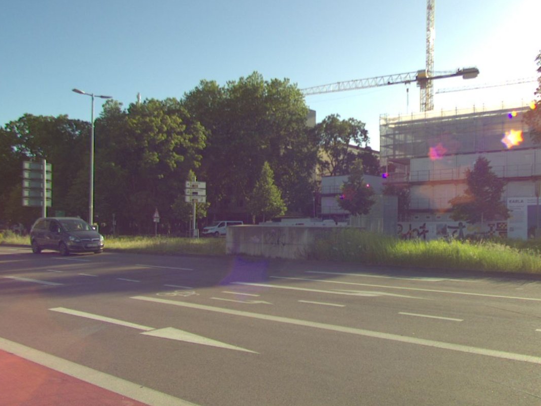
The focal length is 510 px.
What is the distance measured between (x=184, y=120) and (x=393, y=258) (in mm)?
59142

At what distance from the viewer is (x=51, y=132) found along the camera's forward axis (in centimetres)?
7620

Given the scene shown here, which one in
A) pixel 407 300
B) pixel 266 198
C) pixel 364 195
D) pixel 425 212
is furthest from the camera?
pixel 425 212

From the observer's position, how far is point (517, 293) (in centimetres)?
954

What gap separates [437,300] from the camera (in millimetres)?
8719

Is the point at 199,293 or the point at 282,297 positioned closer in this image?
the point at 282,297

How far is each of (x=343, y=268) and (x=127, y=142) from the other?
50931mm

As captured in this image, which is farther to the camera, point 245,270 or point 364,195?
point 364,195

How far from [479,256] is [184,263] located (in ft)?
32.1

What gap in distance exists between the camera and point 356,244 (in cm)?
1537

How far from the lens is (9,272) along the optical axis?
1577 cm

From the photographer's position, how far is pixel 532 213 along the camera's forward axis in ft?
145

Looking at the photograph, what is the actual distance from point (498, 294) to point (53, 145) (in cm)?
7647

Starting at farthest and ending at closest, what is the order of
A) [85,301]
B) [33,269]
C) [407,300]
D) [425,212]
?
[425,212] > [33,269] > [85,301] > [407,300]

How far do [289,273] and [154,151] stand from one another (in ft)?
179

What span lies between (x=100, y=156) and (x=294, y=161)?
2941 cm

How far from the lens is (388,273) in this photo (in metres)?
13.3

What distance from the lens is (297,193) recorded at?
254 feet

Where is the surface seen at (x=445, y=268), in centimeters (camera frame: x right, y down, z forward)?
(454, 167, 1298)

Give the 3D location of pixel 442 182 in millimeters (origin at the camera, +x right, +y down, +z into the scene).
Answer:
(17669, -2002, 51365)

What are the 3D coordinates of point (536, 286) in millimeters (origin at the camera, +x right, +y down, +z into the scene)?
(5516, 1690, 10302)

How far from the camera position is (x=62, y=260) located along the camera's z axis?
2051 centimetres

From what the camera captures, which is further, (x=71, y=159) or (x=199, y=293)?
(x=71, y=159)
